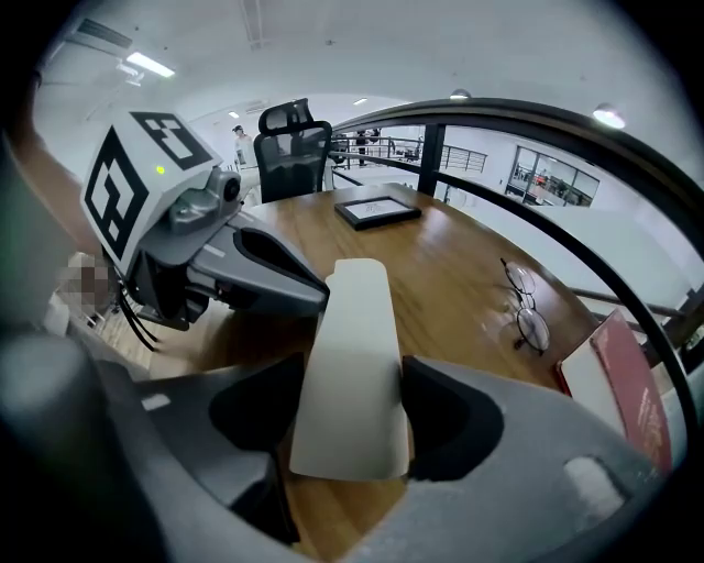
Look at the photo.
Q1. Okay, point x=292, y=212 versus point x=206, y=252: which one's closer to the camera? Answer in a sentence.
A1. Looking at point x=292, y=212 and point x=206, y=252, what sits nearer the lens is point x=206, y=252.

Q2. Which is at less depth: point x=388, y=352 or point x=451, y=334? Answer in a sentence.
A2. Depth-wise, of point x=388, y=352 and point x=451, y=334, the nearer is point x=388, y=352.

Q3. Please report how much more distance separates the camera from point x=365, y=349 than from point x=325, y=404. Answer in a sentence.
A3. The depth of point x=365, y=349 exceeds that of point x=325, y=404 by 2.3 centimetres.

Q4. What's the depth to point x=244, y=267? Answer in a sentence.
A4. As far as I can tell, point x=244, y=267 is 9.5 centimetres from the camera.

